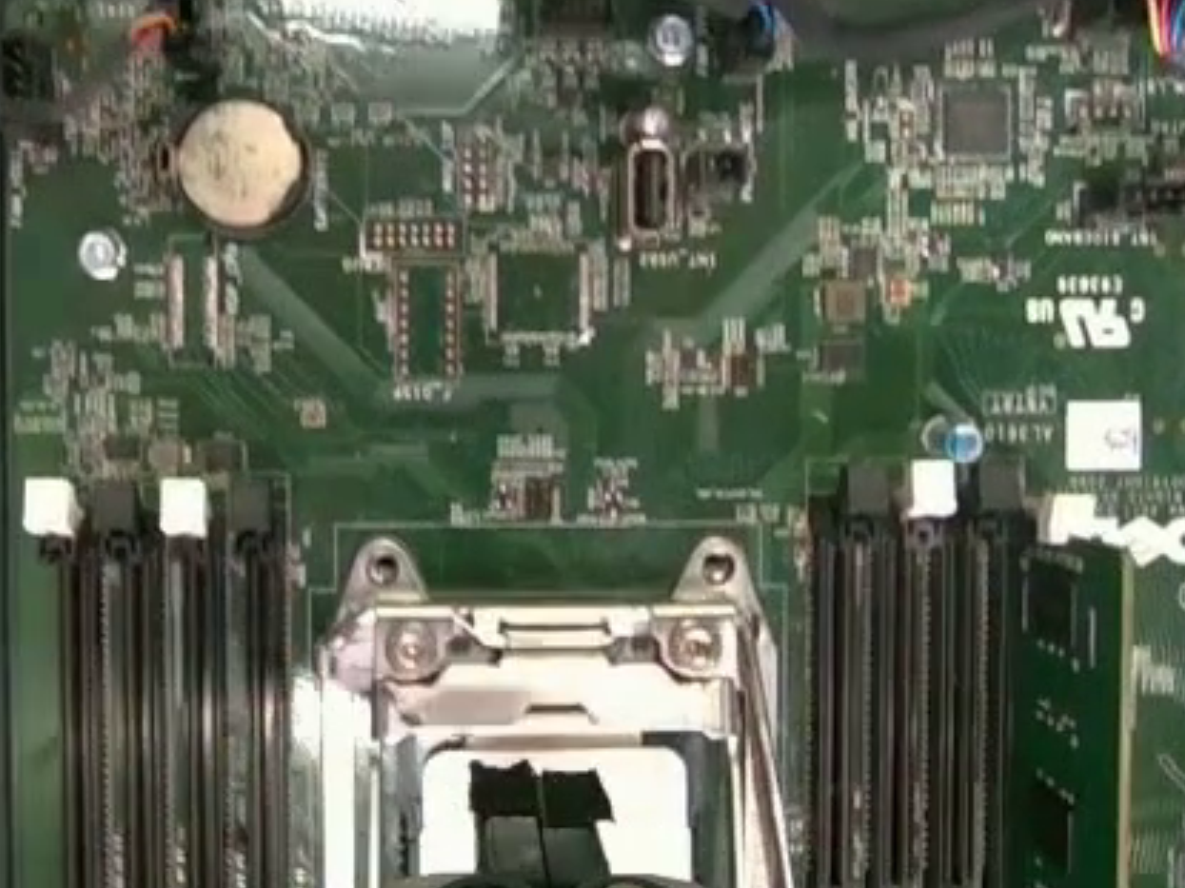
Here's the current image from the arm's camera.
right or left: where does the motherboard at pixel (858, 458) have to go to get to the small white sticker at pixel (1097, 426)? Answer: right
If the gripper fingers can only open to 3 cm, is the small white sticker narrow enough to fit between them? Answer: yes
